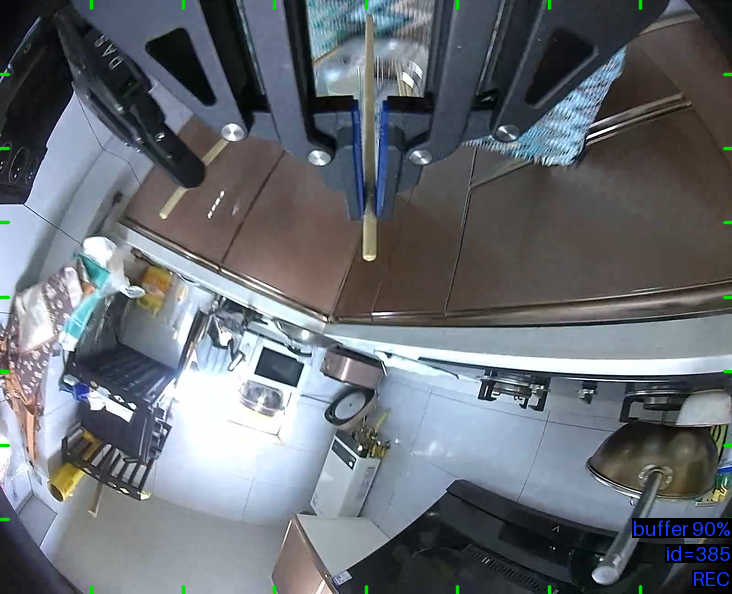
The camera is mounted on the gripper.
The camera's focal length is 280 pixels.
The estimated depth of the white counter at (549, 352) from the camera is 30.2 cm.
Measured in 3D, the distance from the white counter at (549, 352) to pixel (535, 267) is 14.1 cm.
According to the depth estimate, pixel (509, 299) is 40.2 cm from the camera.
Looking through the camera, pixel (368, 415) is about 150.2 cm away.
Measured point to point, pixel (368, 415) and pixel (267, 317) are 84.4 cm apart.
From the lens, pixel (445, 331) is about 49.2 cm away.
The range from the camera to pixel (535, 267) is 38.0 cm.
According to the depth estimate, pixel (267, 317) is 110.4 cm from the camera.
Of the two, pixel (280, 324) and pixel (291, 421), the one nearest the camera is pixel (280, 324).
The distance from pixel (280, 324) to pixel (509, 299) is 90.0 cm.
